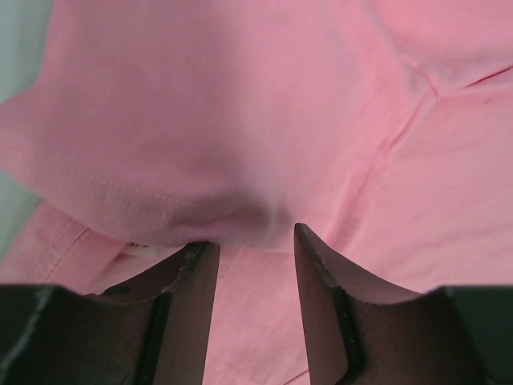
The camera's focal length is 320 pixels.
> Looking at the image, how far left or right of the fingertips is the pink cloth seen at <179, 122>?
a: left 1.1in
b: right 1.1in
a
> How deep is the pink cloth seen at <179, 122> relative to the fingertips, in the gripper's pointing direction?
0.8in.
